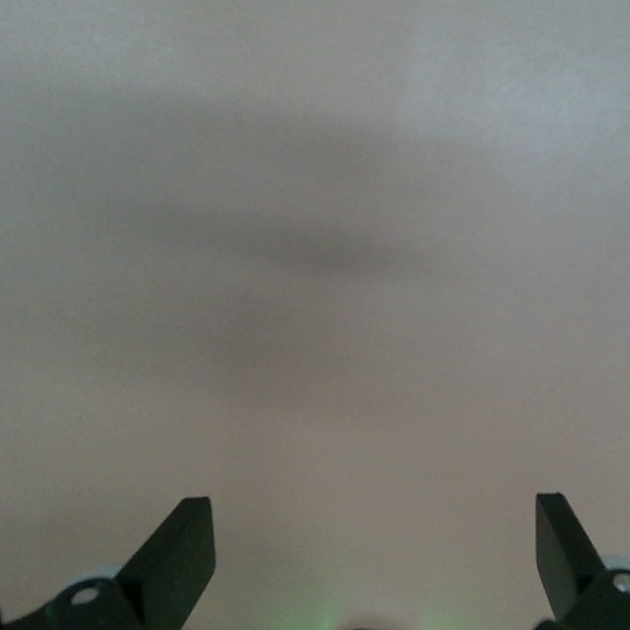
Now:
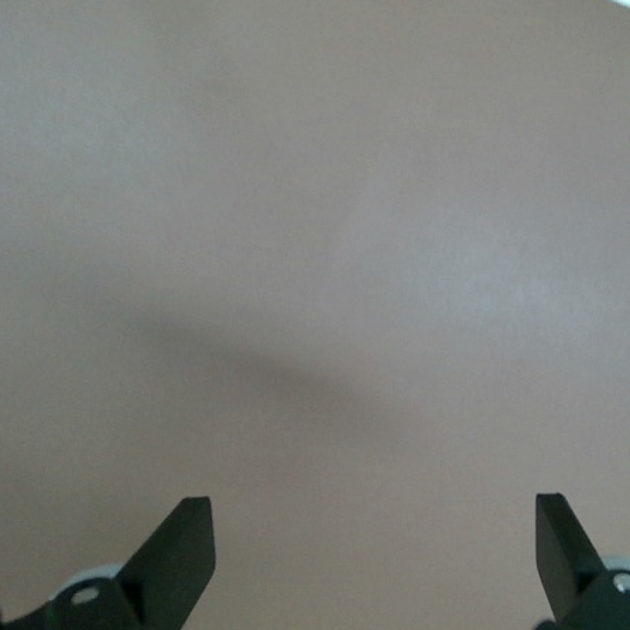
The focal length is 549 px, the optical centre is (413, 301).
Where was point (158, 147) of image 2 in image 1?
[172, 100]
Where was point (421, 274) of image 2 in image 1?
[489, 187]
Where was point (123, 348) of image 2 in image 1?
[204, 315]
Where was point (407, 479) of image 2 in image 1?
[505, 391]
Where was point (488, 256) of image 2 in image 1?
[562, 152]
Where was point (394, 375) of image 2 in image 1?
[477, 296]
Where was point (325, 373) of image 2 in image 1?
[406, 306]
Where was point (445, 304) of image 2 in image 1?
[520, 214]
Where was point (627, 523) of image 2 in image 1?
out of view
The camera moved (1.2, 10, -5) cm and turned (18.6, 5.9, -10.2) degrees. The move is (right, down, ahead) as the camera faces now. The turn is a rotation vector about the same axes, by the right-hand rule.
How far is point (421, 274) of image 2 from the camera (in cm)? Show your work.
Match in image 1: (489, 187)
Lens distortion: small
Corrected for the turn = (489, 187) rotated by (-18.6, -5.9, 10.2) degrees = (434, 377)
Parallax in y = 377 - 274 = 103 px
Pixels from centre = 377 - 301 = 76 px
Depth = (focal length · move down - pixels from centre · move ahead) / parallax = (549 · 10 - 76 · (-5)) / 103 = (5490 - (-380)) / 103 = 5870 / 103 = 57.0 cm
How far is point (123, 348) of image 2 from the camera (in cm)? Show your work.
Match in image 1: (204, 315)
Lens distortion: small
Corrected for the turn = (204, 315) rotated by (-18.6, -5.9, 10.2) degrees = (107, 458)
Parallax in y = 458 - 348 = 110 px
Pixels from centre = 458 - 301 = 157 px
Depth = (focal length · move down - pixels from centre · move ahead) / parallax = (549 · 10 - 157 · (-5)) / 110 = (5490 - (-785)) / 110 = 6275 / 110 = 57.0 cm
